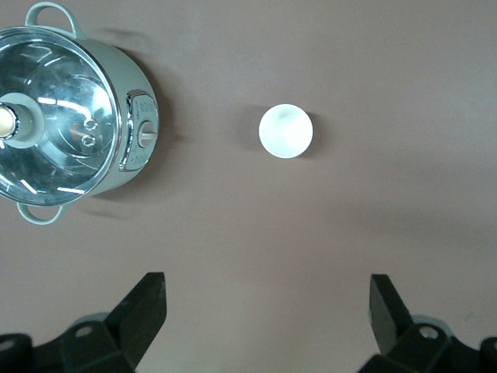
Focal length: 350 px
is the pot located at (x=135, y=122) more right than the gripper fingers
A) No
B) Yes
A)
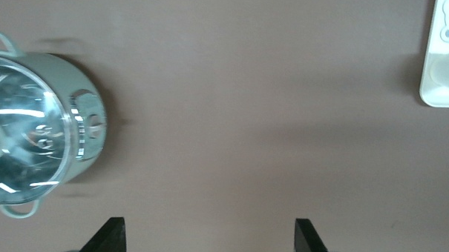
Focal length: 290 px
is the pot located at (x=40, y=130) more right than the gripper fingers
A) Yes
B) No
B)
